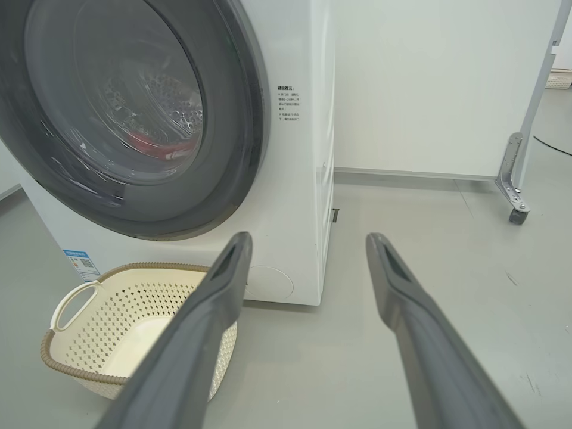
How much is the distance from point <300, 187> to point <183, 46>? In centimetres, please. Just the number.
=> 23.3
How do point <300, 187> and point <267, 342> compare, which is closer to the camera?
=> point <300, 187>
Report the depth value at point <308, 302>. In centimetres, please. Just the number.
=> 59.5
What is the depth value of point <316, 27>? In centimetres, please. Just the number.
=> 33.7
Find the depth of point <333, 229>. In centimetres, please. Just the number.
=> 85.4
Which object lies further away from the lens, point <392, 373> or point <183, 46>?
=> point <392, 373>
Find the distance between point <333, 229> and point <316, 27>. In centimetres, please. Just the number.
=> 58.9
